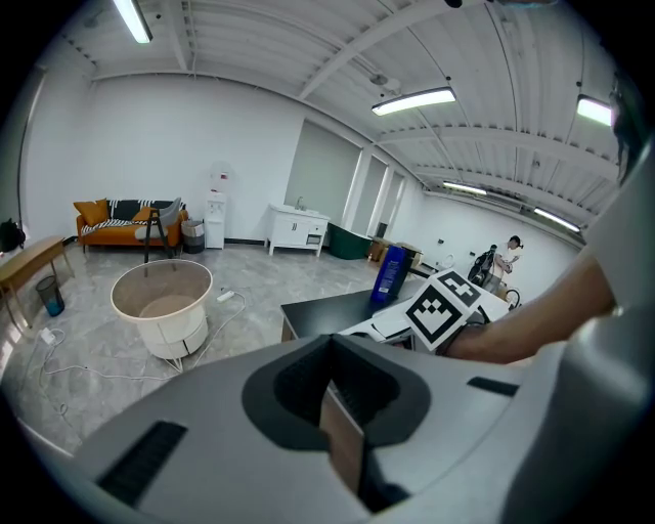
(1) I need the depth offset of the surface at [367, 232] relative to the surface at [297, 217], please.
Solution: 6.1 ft
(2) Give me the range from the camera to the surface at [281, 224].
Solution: 7.7 ft
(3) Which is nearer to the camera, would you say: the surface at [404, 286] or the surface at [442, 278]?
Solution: the surface at [442, 278]
